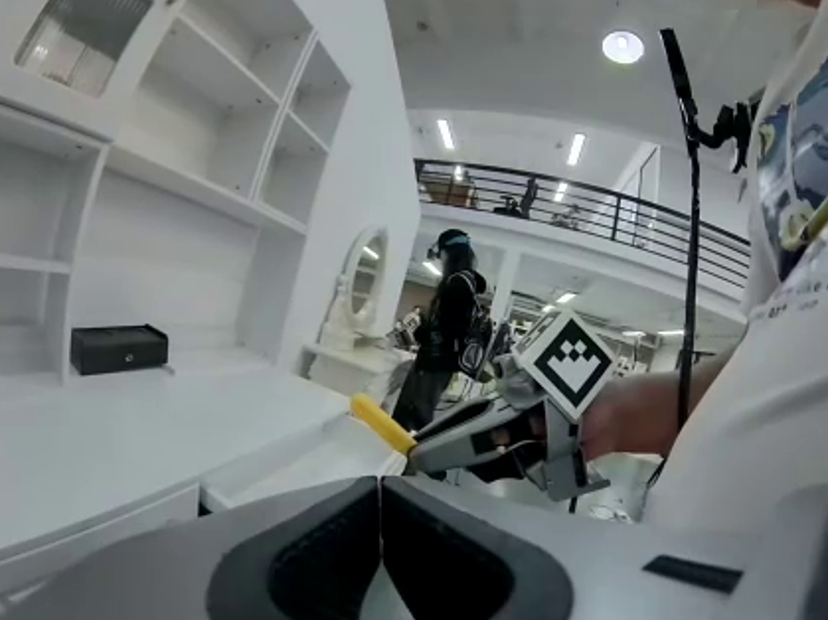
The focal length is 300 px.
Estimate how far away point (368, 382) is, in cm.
149.7
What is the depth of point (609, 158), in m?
3.532
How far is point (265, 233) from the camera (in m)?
1.069
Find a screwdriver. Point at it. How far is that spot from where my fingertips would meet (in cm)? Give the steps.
Where the fingertips would meet: at (401, 472), depth: about 11.0 cm
Screwdriver: at (382, 423), depth: about 26.1 cm
Forward = object depth - fingertip depth = 26.1 - 11.0 = 15.1 cm
Right of the fingertips: about -0.7 cm
Down from the fingertips: about 2.6 cm
Straight-line distance = sqrt(forward^2 + right^2 + down^2) = sqrt(15.1^2 + (-0.7)^2 + 2.6^2) = 15.3 cm
